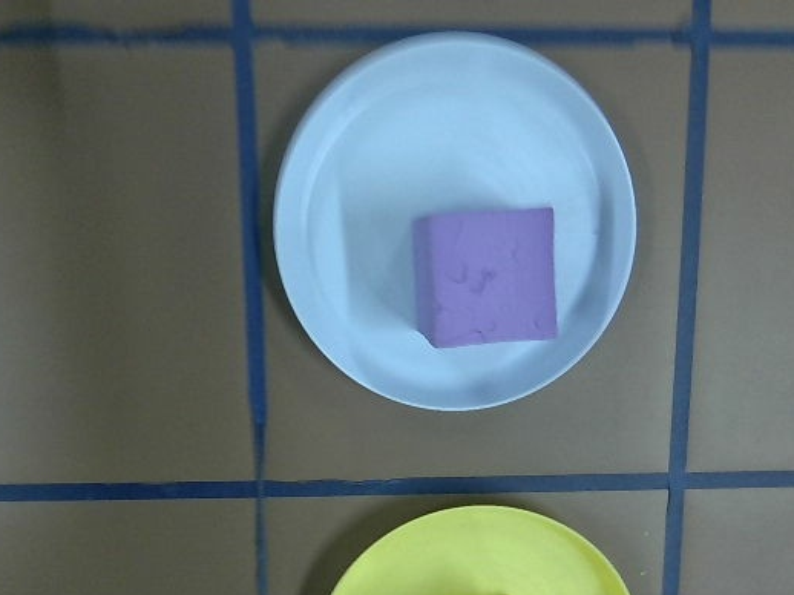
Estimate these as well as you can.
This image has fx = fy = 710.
Please work out how wide the pale blue plate at <339, 230> is. Measure in mm.
=> roughly 196 millimeters
Which is the more distant of the pale blue plate at <339, 230> and the purple block at <489, 275>?
=> the pale blue plate
